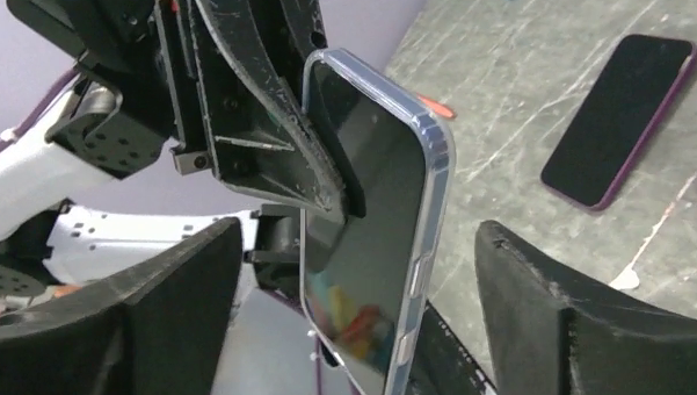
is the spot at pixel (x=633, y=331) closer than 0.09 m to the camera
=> yes
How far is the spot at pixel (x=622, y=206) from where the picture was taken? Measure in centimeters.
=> 36.4 cm
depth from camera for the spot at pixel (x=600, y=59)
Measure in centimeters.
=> 43.1 cm
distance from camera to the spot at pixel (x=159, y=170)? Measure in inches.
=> 29.6 in
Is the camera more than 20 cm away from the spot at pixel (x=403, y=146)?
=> no
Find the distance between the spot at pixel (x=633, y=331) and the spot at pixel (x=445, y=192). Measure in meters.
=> 0.095 m
